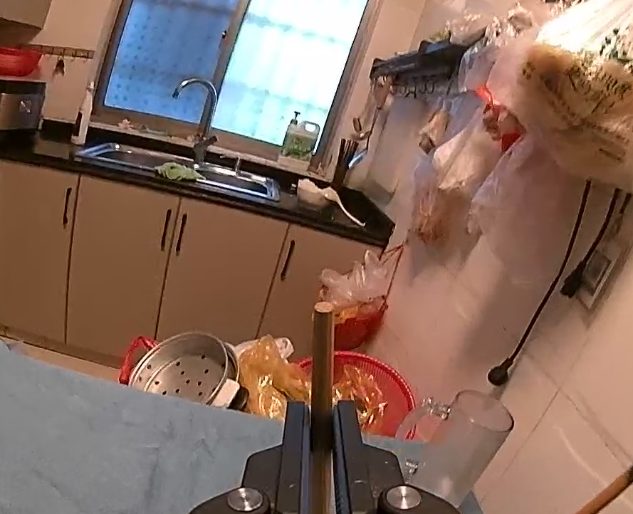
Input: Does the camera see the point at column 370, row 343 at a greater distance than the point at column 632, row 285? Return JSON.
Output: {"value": true}
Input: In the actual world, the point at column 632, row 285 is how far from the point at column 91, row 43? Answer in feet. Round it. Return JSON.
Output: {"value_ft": 7}
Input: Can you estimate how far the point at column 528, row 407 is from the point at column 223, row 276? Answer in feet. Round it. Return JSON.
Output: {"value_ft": 4}
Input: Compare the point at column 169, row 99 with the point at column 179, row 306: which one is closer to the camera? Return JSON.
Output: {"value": "point at column 179, row 306"}
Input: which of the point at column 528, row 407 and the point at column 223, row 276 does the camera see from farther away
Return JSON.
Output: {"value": "point at column 223, row 276"}
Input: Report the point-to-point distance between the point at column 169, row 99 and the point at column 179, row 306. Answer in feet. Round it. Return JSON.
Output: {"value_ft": 3}
